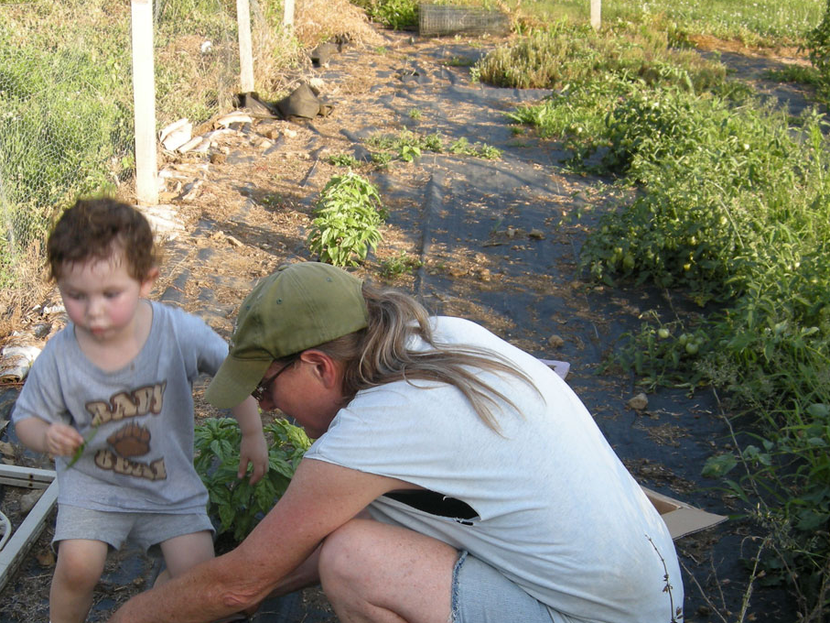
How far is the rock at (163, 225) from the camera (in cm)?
570.7
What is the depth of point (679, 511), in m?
2.90
